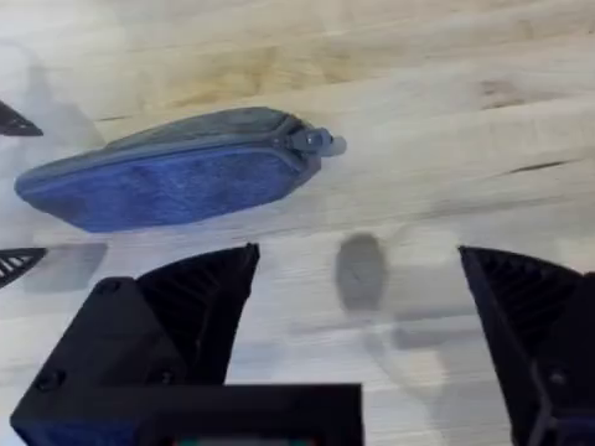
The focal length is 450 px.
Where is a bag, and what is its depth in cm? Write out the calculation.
Pixel: (217, 162)
Endpoints: (38, 208), (330, 135)
Size in pixels = √((330 − 38)² + (208 − 135)²) = 301 px
Actual size ≈ 24.5 cm
Depth = focal length × actual size ÷ size in pixels = 450 × 24.5 ÷ 301 = 36.6 cm
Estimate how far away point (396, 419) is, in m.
0.398
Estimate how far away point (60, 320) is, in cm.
43.5
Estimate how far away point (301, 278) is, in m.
0.416
